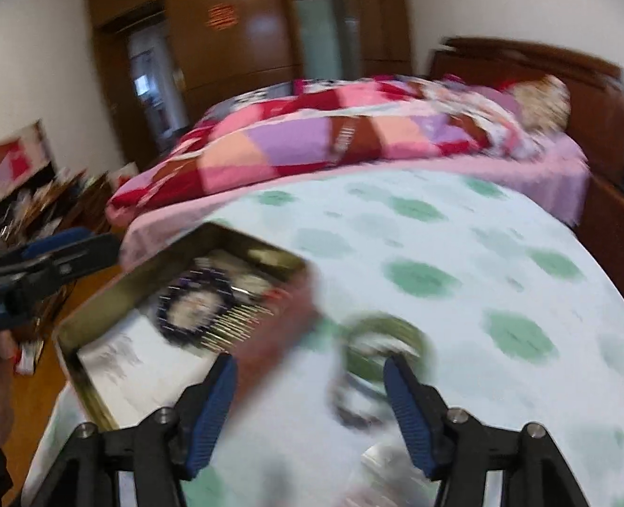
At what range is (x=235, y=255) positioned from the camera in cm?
29.7

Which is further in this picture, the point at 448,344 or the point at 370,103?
the point at 370,103

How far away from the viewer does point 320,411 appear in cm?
16.6

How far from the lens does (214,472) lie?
0.134 m

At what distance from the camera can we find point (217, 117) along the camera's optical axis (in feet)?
4.896

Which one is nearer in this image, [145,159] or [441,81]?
[441,81]

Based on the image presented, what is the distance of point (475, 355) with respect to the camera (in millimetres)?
179

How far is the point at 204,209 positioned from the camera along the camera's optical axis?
77.9cm

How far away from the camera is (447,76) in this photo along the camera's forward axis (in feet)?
5.783

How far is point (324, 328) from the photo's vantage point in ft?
0.727

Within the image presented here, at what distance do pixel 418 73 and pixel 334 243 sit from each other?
3410 mm

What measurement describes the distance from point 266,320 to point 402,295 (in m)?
0.120

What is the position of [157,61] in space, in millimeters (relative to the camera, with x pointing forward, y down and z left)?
(3169, -2980, 2259)

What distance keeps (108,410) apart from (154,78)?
15.681ft

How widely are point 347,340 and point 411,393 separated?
0.126 m

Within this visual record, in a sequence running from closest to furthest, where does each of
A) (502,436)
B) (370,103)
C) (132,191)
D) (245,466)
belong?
(502,436) < (245,466) < (132,191) < (370,103)

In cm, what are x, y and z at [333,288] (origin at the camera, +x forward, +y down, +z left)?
(25.5, 3.1, -1.9)
